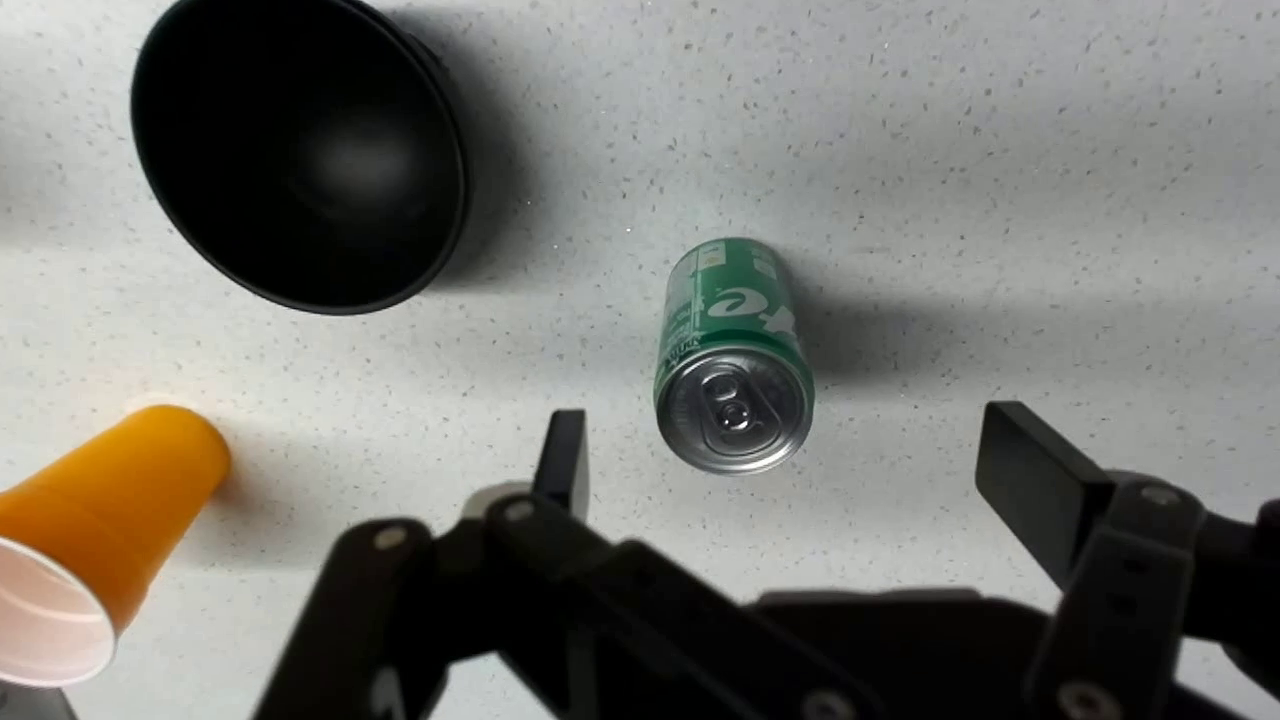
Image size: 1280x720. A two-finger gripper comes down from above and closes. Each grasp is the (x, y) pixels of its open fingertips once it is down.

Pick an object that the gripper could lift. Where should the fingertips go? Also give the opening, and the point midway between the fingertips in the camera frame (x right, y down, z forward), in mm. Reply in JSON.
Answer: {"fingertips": [[632, 372], [836, 359]], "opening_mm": 77, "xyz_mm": [32, 5, 276]}

